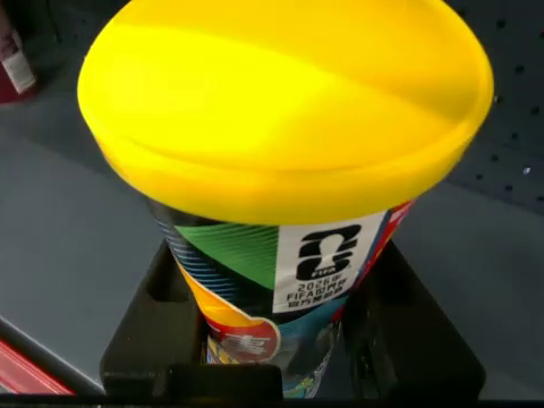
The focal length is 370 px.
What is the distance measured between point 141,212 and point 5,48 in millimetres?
202

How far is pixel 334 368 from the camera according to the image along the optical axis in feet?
0.761

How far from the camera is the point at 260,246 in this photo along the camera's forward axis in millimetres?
53

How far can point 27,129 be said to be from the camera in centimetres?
33.7

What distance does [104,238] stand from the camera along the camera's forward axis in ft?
0.894

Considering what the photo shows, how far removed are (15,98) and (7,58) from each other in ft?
0.134

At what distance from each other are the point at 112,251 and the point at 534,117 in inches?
12.64

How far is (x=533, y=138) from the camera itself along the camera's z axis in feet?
0.973

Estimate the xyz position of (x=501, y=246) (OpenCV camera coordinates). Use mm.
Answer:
(180, 34, 312)

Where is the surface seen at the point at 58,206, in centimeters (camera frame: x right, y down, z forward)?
(-17.1, 0.2, 28.6)

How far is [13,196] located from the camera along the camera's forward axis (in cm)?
28.7

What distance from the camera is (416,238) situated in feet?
1.003

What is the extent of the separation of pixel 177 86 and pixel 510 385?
0.282 m

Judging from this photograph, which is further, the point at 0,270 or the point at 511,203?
the point at 511,203

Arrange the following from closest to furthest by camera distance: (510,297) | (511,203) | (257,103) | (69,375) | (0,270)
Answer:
(257,103), (69,375), (0,270), (510,297), (511,203)

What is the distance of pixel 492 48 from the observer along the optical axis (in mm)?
267

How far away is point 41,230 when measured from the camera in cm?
27.0

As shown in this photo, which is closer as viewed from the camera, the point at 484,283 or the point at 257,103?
the point at 257,103

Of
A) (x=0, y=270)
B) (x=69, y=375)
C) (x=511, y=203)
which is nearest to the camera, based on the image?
(x=69, y=375)

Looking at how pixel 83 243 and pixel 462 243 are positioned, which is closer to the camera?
pixel 83 243

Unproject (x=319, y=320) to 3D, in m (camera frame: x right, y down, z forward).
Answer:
(0.010, 0.024, 0.079)

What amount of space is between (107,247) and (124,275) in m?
0.028
